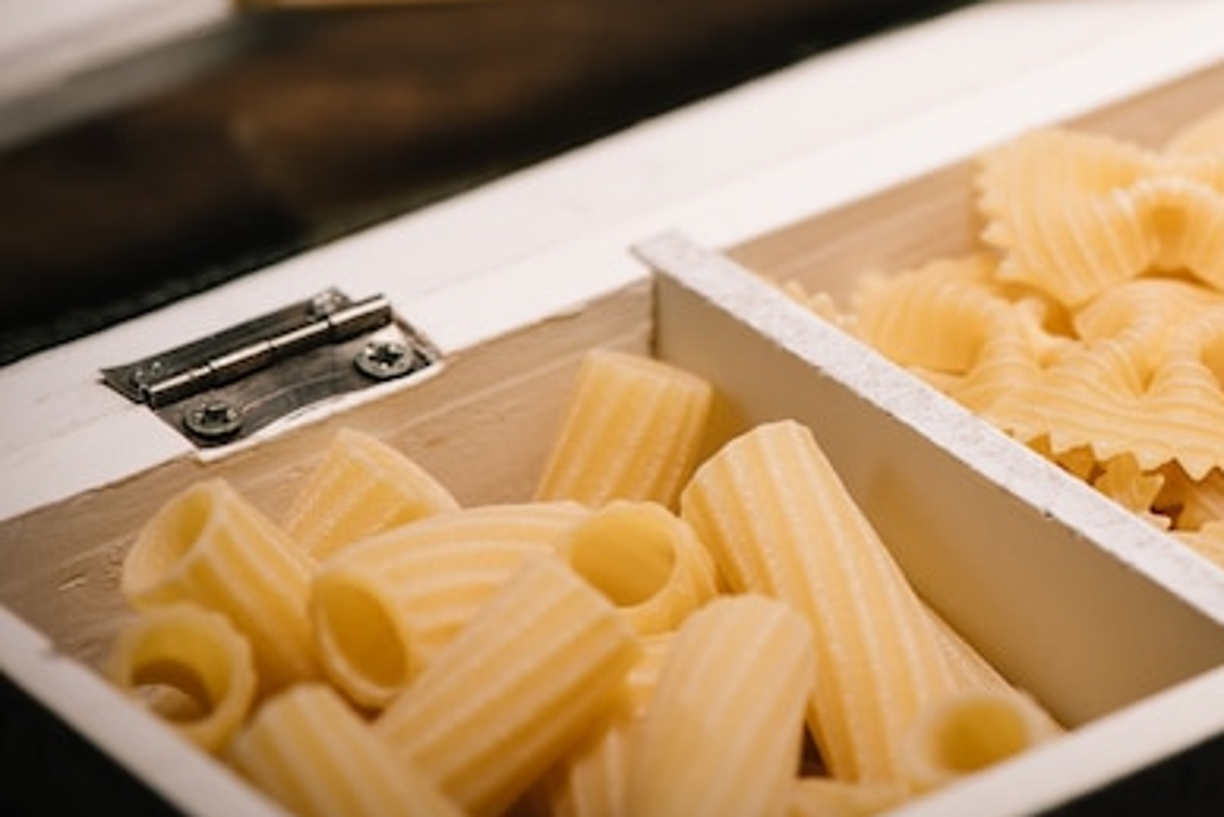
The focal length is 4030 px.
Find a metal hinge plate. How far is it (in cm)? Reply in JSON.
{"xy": [272, 367], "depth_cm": 41.8}
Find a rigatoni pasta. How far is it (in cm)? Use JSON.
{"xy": [831, 588], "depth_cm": 39.0}
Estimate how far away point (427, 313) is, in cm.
42.4
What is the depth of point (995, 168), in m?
0.445
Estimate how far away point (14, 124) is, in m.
0.480
